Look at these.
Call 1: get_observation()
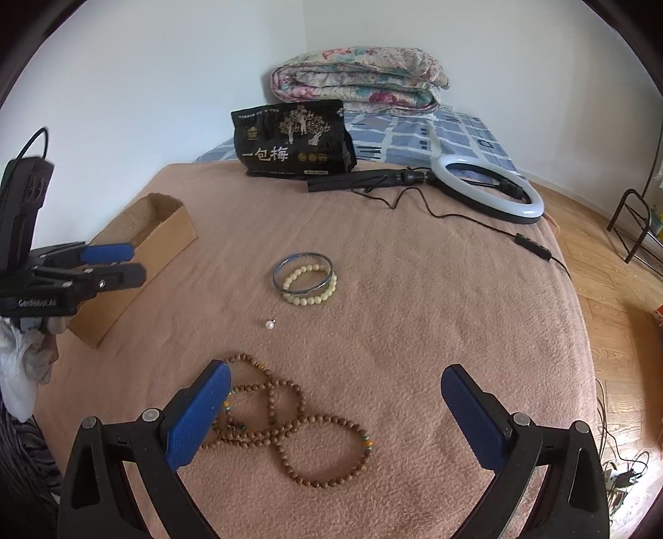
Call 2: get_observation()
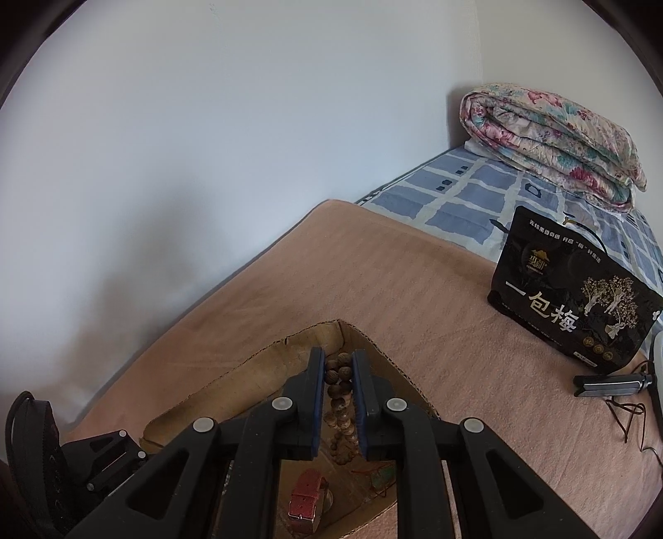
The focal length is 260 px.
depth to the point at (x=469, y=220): 0.45 metres
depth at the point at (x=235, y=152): 0.32 metres
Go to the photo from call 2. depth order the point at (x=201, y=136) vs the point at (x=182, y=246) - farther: the point at (x=182, y=246)
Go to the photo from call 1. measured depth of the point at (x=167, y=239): 0.31 metres
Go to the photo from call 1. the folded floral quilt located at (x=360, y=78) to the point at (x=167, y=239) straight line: 0.97 metres
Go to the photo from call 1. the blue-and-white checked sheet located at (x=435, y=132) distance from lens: 0.70 metres
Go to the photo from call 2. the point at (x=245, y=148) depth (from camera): 0.33 metres
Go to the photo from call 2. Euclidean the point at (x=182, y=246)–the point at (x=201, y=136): 0.17 metres
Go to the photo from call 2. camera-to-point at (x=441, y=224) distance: 0.45 metres
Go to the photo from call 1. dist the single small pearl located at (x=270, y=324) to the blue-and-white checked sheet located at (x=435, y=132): 0.83 metres
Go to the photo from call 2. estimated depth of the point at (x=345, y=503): 0.17 metres
